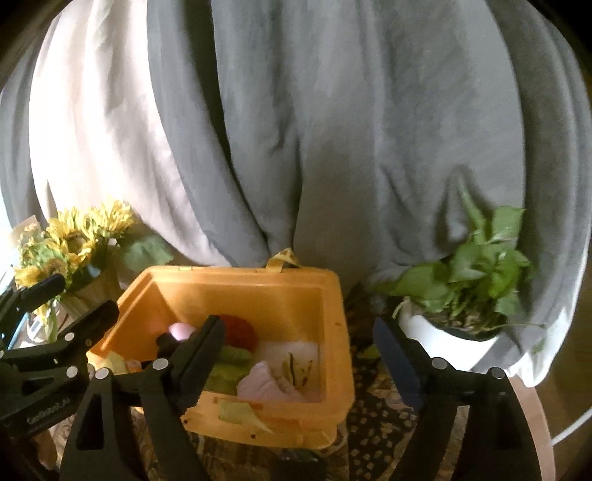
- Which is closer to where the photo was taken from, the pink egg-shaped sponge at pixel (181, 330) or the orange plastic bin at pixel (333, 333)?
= orange plastic bin
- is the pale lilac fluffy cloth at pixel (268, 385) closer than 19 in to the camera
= yes
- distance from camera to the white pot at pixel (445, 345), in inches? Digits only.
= 7.1
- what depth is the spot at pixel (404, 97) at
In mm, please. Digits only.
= 224
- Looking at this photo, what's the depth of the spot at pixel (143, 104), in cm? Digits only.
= 27.3
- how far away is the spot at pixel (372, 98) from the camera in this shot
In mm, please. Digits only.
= 241
